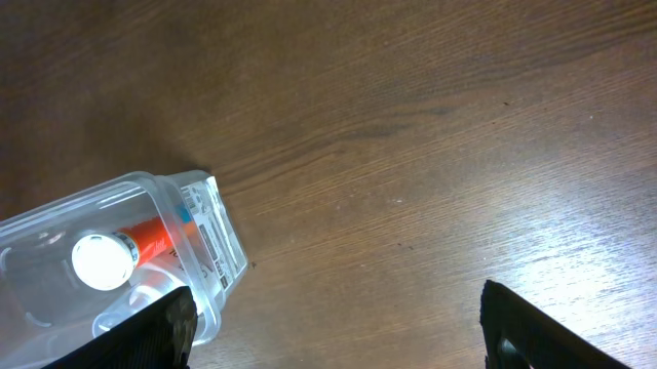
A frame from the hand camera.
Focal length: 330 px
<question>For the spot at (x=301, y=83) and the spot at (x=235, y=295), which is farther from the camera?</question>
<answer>the spot at (x=235, y=295)</answer>
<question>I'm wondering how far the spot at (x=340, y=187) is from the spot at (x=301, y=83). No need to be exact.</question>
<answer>10 cm</answer>
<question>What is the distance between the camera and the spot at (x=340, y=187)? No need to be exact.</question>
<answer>31 cm</answer>
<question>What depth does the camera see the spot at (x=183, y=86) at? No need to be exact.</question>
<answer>31 cm</answer>
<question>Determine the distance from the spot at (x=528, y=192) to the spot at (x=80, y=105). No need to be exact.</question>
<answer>43 cm</answer>
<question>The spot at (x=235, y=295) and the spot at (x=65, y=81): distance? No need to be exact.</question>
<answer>27 cm</answer>
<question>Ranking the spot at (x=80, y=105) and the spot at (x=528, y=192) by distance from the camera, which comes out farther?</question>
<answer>the spot at (x=80, y=105)</answer>
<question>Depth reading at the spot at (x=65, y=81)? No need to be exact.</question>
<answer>32 cm</answer>
